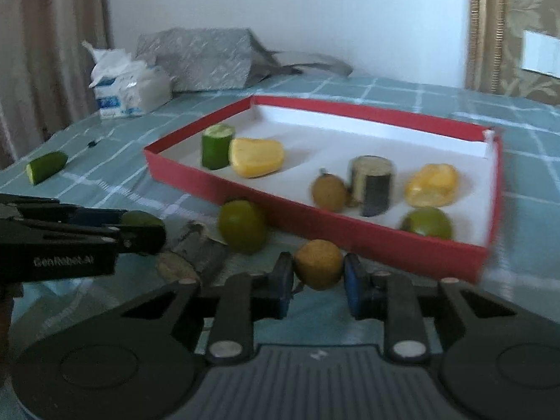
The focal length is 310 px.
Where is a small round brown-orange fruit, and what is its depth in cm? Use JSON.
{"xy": [319, 263], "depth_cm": 12.6}
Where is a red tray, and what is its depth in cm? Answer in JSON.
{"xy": [369, 238], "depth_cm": 18.6}
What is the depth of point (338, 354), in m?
0.056
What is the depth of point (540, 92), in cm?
56.5
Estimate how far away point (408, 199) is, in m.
0.241
